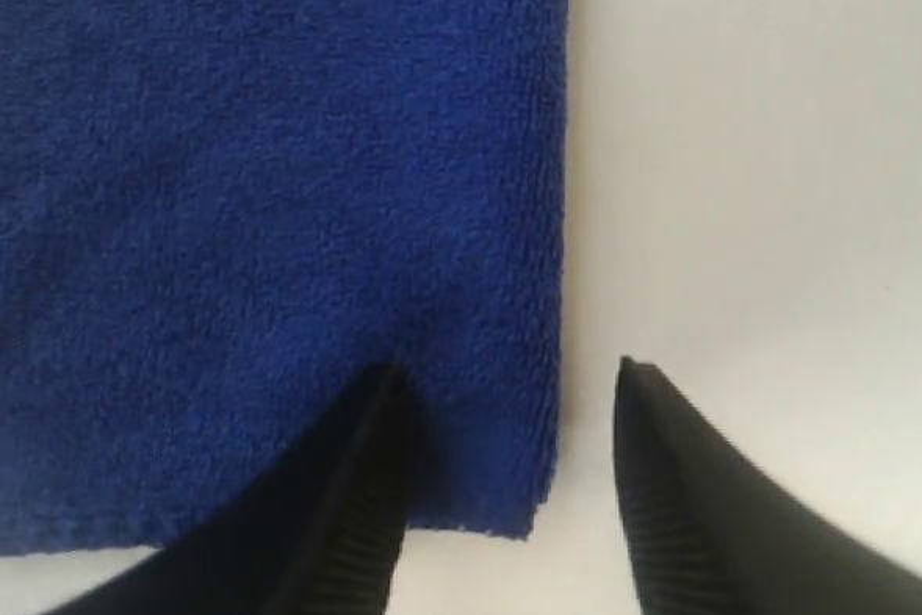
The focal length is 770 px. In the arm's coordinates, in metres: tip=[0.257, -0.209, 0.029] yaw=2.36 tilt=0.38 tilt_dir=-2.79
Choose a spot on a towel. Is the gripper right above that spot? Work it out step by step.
Towel: at (284, 83)
Where the gripper would land: (502, 410)
Gap right in the image ~ -0.036 m
Gap up in the image ~ 0.053 m
Image right, in the arm's axes = (cos(yaw), sin(yaw)) = (cos(2.36), sin(2.36)) = (-0.710, 0.704)
Image up, in the arm's axes = (-sin(yaw), cos(yaw)) = (-0.704, -0.710)
Move = gap right * image right + gap up * image up = -0.036 * (-0.710, 0.704) + 0.053 * (-0.704, -0.710) = (-0.012, -0.063) m
Goal = tip + move = (0.257, -0.209) + (-0.012, -0.063) = (0.245, -0.272) m
Distance to move = sqrt((-0.012)**2 + (-0.063)**2) = 0.064 m
Lined up (within 0.02 m)? 0.064 >= 0.02, so no
